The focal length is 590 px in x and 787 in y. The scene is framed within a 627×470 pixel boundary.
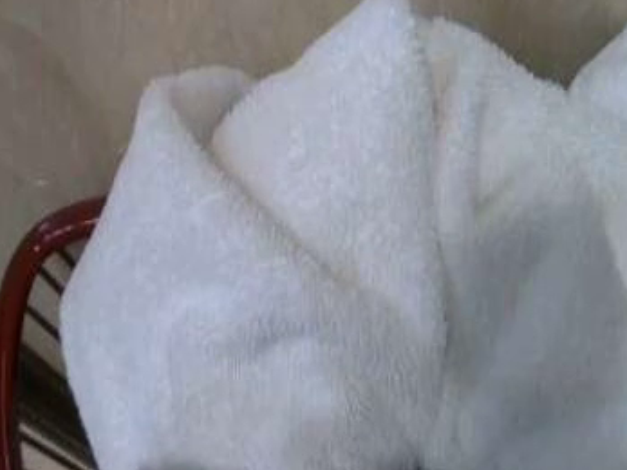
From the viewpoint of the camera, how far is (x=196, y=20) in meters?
0.282

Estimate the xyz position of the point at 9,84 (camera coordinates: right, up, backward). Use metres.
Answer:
(-0.153, 0.057, -0.285)

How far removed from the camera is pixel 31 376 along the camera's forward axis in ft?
1.527

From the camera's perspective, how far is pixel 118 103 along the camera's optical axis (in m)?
0.307

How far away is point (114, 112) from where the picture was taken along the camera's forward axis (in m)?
0.310

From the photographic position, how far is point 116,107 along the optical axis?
1.009ft

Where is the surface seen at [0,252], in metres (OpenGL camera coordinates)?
(-0.208, -0.008, -0.369)

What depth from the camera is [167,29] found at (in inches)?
11.11

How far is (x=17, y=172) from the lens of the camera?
32.5 cm

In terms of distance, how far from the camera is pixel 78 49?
280mm

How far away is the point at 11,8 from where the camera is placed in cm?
25.9
